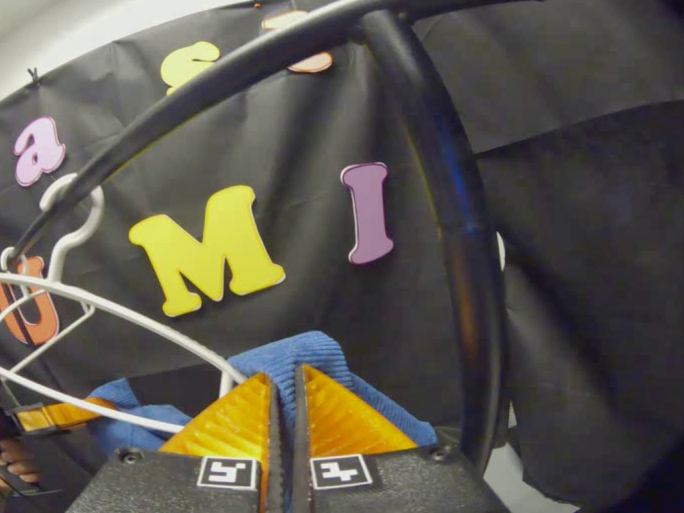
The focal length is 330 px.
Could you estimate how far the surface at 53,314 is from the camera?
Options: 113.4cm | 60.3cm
60.3cm
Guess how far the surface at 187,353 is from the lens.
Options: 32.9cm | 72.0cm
72.0cm
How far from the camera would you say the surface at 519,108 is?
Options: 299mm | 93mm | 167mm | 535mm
535mm
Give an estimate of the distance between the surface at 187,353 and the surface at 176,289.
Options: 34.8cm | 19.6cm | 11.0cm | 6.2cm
19.6cm
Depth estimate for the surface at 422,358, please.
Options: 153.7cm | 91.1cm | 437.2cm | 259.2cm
91.1cm
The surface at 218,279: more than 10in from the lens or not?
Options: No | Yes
Yes
